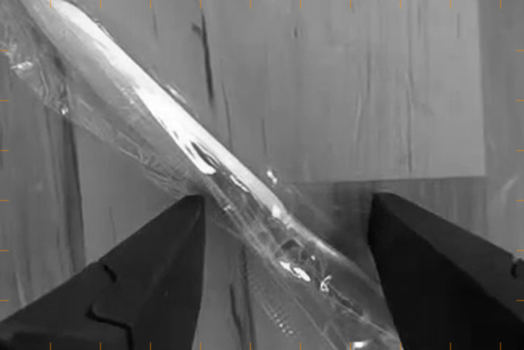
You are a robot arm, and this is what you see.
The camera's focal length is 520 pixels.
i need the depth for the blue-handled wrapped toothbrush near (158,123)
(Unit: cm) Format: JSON {"estimate_cm": 10.4}
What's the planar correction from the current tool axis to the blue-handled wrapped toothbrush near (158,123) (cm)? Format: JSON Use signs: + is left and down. {"left_cm": 2.8, "down_cm": -1.9}
